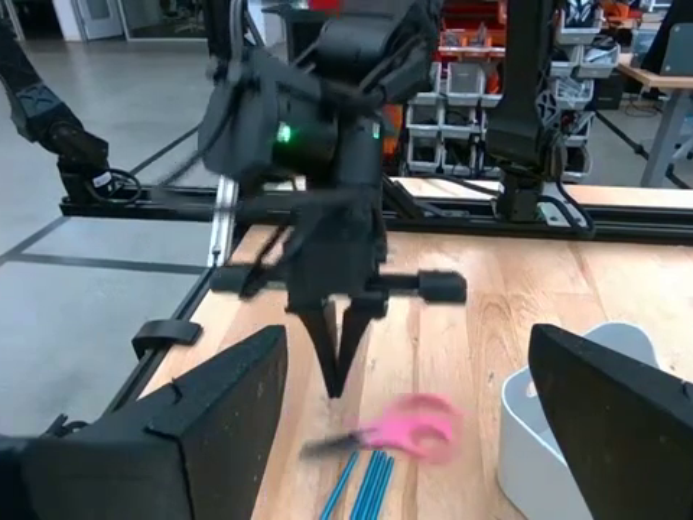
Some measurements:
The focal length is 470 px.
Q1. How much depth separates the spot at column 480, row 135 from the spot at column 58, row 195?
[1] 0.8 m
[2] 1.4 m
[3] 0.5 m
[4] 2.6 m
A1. [1]

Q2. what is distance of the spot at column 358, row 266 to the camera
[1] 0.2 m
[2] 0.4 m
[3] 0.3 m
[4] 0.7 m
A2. [3]

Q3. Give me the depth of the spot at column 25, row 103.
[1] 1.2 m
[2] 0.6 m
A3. [2]

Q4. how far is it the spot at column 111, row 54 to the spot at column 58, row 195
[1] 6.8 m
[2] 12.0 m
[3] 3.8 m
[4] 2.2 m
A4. [3]

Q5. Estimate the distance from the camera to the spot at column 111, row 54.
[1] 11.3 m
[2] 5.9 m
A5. [2]

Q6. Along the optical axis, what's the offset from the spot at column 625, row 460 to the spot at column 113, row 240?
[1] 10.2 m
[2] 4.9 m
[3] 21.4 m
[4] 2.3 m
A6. [4]

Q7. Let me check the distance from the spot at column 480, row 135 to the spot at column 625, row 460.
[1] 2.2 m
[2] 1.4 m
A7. [1]

